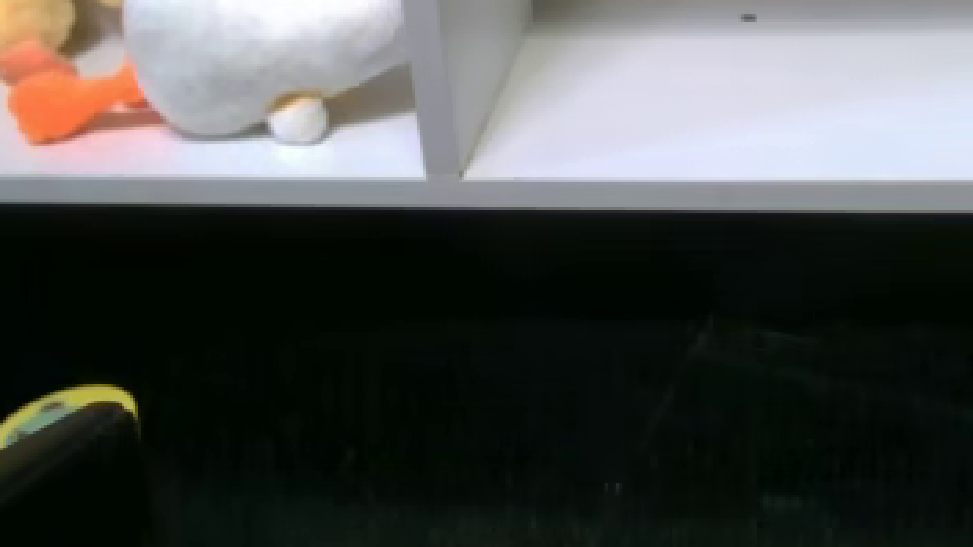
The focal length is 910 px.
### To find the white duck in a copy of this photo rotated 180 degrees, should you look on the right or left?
right

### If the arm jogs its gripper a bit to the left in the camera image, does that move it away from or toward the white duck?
toward

